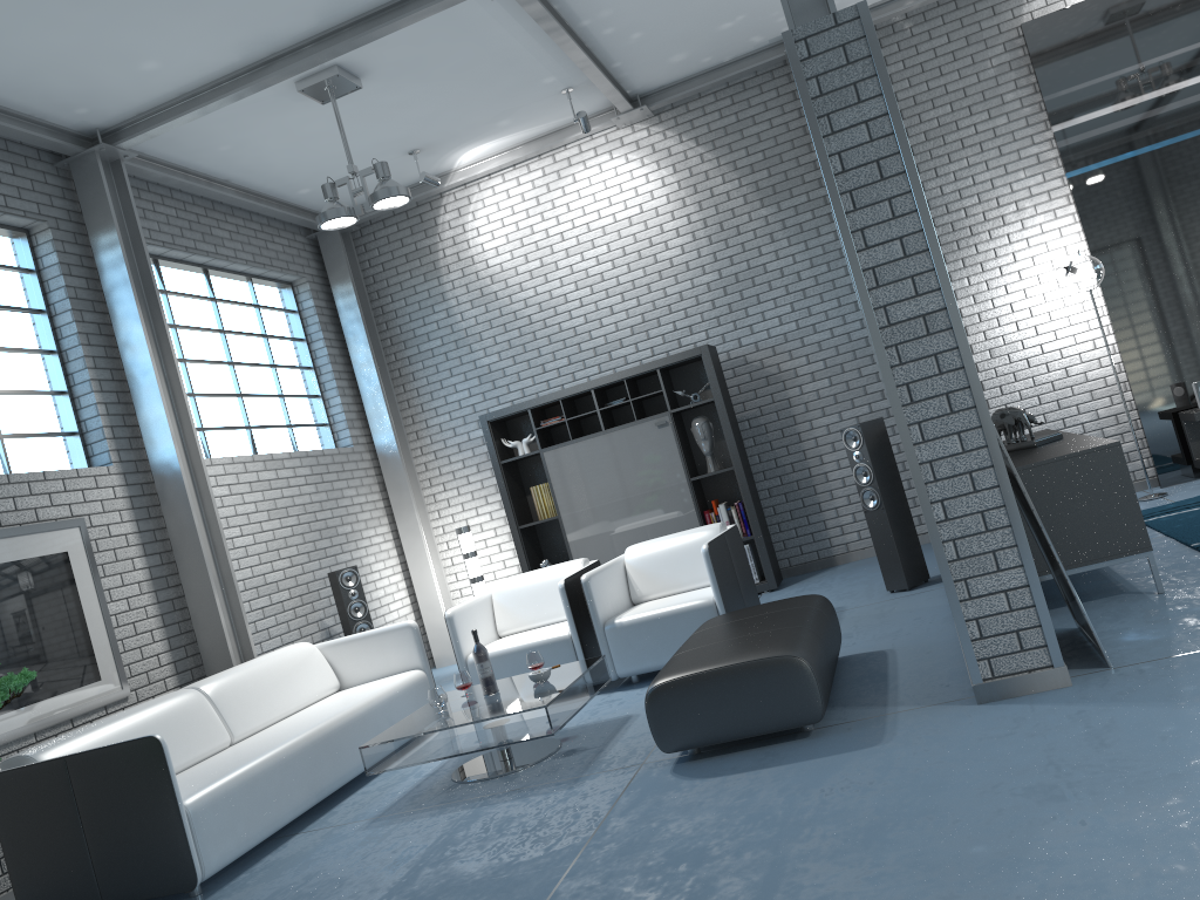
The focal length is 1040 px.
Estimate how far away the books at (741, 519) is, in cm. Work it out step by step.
Endpoints: (736, 500), (748, 537)
Actual size ≈ 29.3 cm
Size in pixels = √((748 − 736)² + (537 − 500)²) = 39 px
Distance = focal length × actual size / size in pixels = 1040 × 29.3 / 39 = 781.3 cm
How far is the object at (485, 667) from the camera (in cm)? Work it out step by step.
Endpoints: (473, 630), (492, 695)
Actual size ≈ 32.2 cm
Size in pixels = √((492 − 473)² + (695 − 630)²) = 68 px
Distance = focal length × actual size / size in pixels = 1040 × 32.2 / 68 = 492.5 cm
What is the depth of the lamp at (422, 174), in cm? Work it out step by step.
Endpoints: (411, 149), (438, 187)
Actual size ≈ 35.7 cm
Size in pixels = √((438 − 411)² + (187 − 149)²) = 47 px
Distance = focal length × actual size / size in pixels = 1040 × 35.7 / 47 = 790.0 cm
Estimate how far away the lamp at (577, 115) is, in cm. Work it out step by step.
Endpoints: (568, 86), (587, 134)
Actual size ≈ 38.0 cm
Size in pixels = √((587 − 568)² + (134 − 86)²) = 52 px
Distance = focal length × actual size / size in pixels = 1040 × 38.0 / 52 = 760.0 cm
